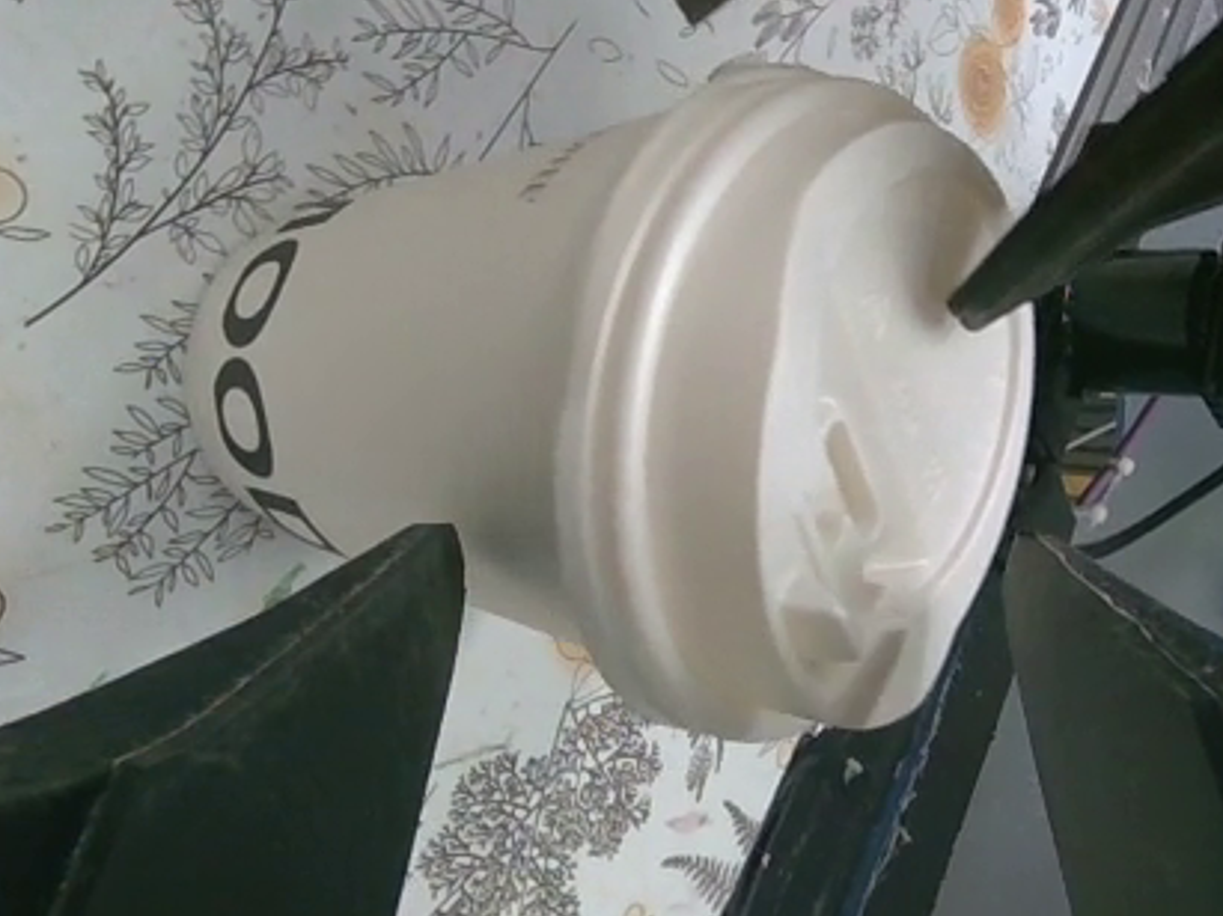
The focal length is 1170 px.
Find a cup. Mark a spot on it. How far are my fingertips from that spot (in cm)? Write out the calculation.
Where the fingertips would meet: pixel (733, 556), depth ~ 14.9 cm
Cup: pixel (653, 352), depth ~ 12.2 cm
Forward = object depth - fingertip depth = 12.2 - 14.9 = -2.7 cm
Right of the fingertips ~ -0.8 cm
Down from the fingertips ~ -2.5 cm
Total distance = sqrt(forward**2 + right**2 + down**2) = sqrt((-2.7)**2 + (-0.8)**2 + (-2.5)**2) = 3.8 cm
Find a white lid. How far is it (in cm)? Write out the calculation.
Pixel: (798, 456)
Opposite edges: (750, 734), (851, 81)
Apparent span = sqrt((851 - 750)**2 + (734 - 81)**2) = 661 px
Real span ~ 8.0 cm
Depth = focal length * real span / apparent span = 1170 * 8.0 / 661 = 14.2 cm
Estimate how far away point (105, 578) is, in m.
0.19
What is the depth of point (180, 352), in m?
0.20
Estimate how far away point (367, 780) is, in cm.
11.3
